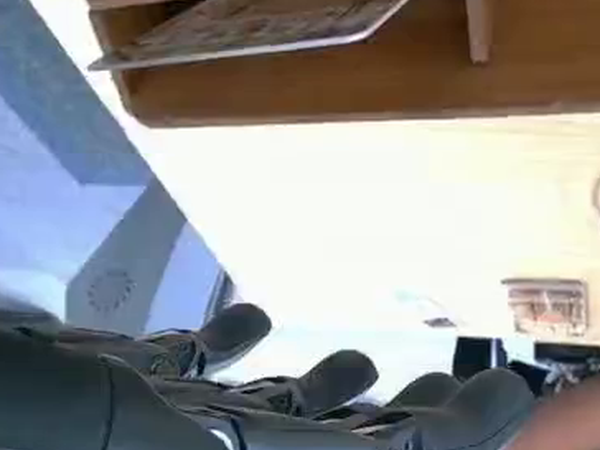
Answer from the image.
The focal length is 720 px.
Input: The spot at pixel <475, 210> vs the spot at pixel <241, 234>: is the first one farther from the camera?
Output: No.
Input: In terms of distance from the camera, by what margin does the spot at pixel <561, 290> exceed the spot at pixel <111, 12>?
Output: 31.9 cm.
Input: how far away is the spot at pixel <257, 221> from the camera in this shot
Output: 51.9 cm.
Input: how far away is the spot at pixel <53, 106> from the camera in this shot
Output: 173.5 cm.
